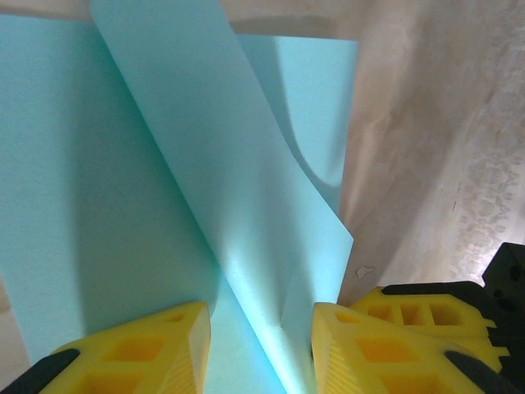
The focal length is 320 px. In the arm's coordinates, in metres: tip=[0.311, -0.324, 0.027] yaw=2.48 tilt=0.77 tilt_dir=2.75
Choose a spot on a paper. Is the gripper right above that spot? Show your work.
Paper: at (280, 244)
Spot straight below the gripper: (257, 316)
Gap right in the picture ≈ 0.009 m
Gap up in the picture ≈ 0.020 m
Picture right, in the arm's axes = (cos(yaw), sin(yaw)) = (cos(2.48), sin(2.48)) = (-0.789, 0.614)
Picture up, in the arm's axes = (-sin(yaw), cos(yaw)) = (-0.614, -0.789)
Move = gap right × picture right + gap up × picture up = 0.009 × (-0.789, 0.614) + 0.020 × (-0.614, -0.789) = (-0.019, -0.010) m
Target = tip + move = (0.311, -0.324) + (-0.019, -0.010) = (0.292, -0.334) m
Length of the move = √((-0.019)² + (-0.010)²) = 0.021 m
Lined up (within 0.02 m)? 0.021 ≥ 0.02, so no
